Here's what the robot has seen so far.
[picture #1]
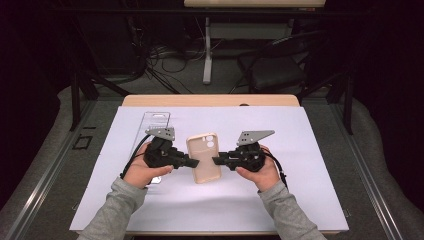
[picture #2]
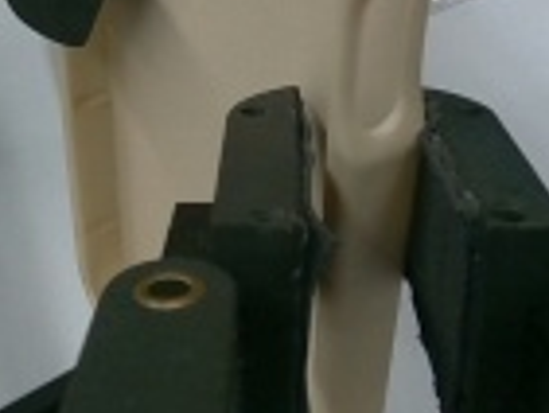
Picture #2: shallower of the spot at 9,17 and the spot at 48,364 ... the spot at 48,364
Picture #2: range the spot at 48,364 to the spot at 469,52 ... 184 mm
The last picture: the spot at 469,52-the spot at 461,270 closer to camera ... the spot at 461,270
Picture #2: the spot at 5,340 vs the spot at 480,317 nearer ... the spot at 480,317
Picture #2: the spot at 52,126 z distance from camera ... 338 mm
